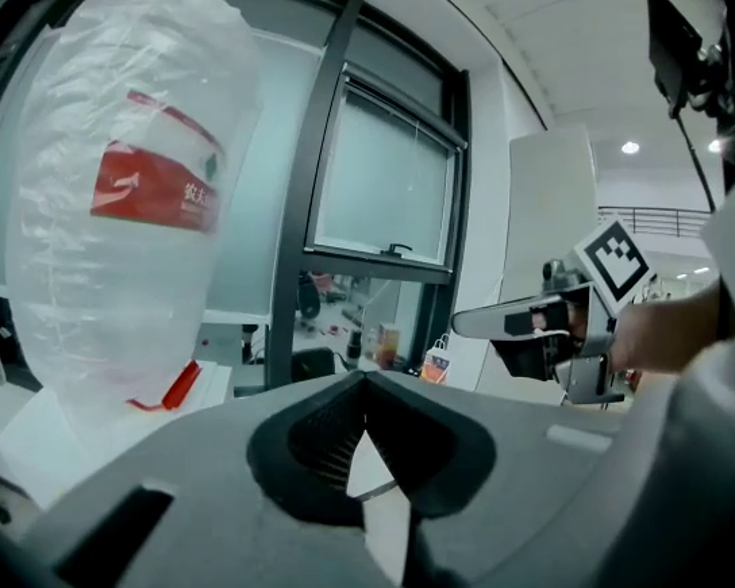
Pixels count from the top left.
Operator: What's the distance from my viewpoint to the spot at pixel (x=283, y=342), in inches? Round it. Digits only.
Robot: 27
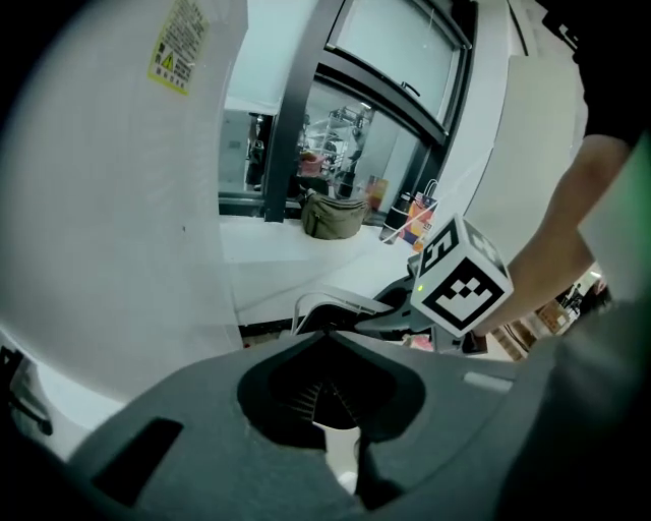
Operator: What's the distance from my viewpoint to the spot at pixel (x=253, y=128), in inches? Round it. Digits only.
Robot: 19
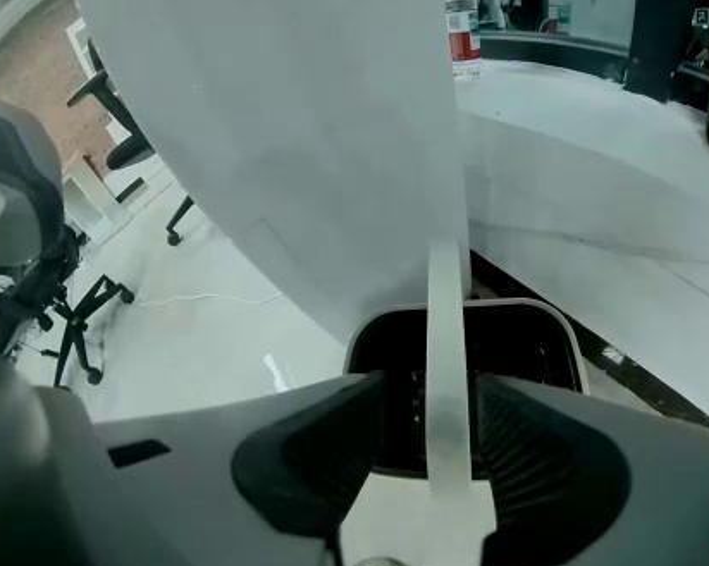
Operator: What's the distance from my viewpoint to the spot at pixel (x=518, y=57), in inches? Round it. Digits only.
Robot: 14
